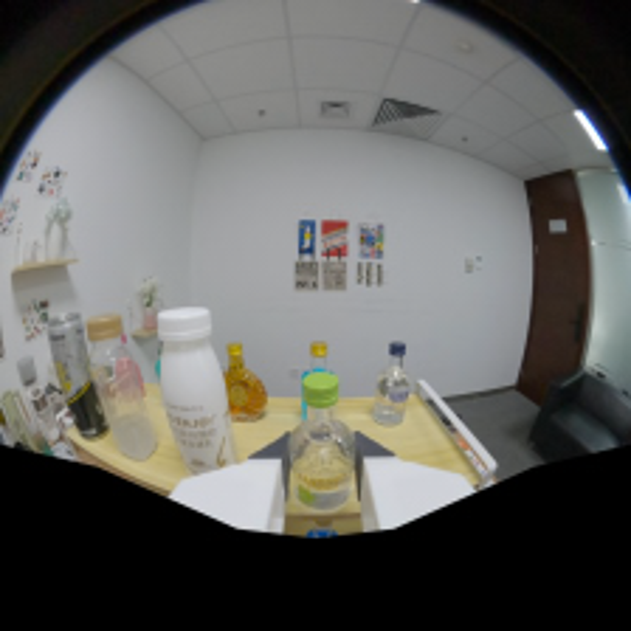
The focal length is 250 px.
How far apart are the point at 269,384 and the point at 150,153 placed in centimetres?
207.9

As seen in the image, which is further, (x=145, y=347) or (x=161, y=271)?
(x=161, y=271)

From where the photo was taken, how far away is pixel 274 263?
6.240 feet

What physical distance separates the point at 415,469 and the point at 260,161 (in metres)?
2.22

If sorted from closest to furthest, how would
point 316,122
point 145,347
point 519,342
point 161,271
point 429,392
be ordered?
point 429,392 < point 145,347 < point 161,271 < point 316,122 < point 519,342

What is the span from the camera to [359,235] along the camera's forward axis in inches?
73.61

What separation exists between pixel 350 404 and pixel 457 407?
2319 millimetres

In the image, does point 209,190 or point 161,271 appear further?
point 209,190

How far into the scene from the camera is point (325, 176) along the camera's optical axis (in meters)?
1.78

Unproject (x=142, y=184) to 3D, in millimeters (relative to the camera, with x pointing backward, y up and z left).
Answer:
(-1068, 833, 1086)

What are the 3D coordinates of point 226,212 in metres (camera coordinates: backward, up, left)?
(-1.820, 0.869, 0.737)

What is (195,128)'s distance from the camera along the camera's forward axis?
145.5cm

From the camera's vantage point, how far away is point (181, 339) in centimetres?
13.9

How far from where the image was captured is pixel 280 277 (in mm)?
1922

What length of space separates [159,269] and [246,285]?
0.73 metres

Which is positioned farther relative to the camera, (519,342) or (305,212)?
(519,342)

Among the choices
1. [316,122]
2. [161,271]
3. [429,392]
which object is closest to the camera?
[429,392]

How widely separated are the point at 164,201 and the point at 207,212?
0.48 m

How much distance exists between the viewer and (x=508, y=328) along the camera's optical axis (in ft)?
6.63

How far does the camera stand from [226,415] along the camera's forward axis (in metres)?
0.17

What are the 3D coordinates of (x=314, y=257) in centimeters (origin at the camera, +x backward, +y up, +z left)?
(-189.9, 46.8, 1.2)

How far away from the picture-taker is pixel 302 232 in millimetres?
1862

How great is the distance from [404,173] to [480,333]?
166.8 centimetres
